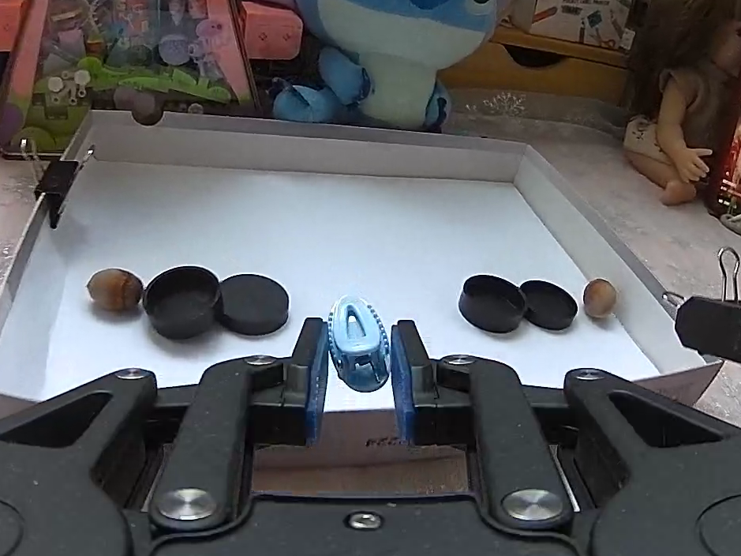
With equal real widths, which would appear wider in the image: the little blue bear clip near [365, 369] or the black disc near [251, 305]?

The little blue bear clip

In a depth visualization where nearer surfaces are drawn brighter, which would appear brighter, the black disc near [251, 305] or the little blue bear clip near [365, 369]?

The little blue bear clip

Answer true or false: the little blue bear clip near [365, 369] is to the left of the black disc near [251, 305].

False

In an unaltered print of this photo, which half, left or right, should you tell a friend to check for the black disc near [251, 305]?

Left

